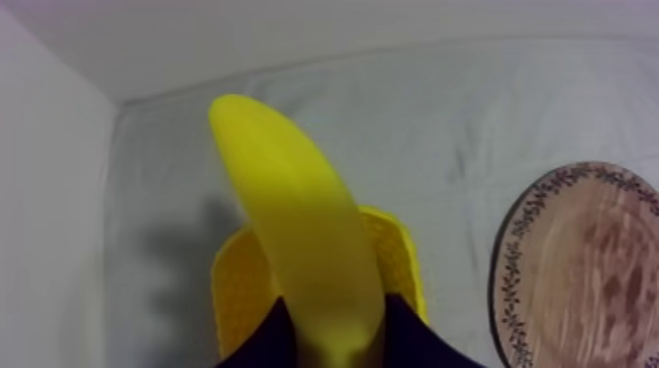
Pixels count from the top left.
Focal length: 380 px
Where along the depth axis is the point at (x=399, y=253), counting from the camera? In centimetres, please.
Somewhere near 32.7 centimetres.

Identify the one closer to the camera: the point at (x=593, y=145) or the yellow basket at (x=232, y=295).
The yellow basket at (x=232, y=295) is nearer.

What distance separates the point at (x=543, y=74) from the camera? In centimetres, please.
Roughly 46.1 centimetres.

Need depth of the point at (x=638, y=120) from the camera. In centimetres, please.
Its depth is about 42.3 centimetres.

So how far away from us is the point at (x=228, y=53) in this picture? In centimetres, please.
Approximately 46.8 centimetres.

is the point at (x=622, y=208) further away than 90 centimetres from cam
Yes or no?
No.

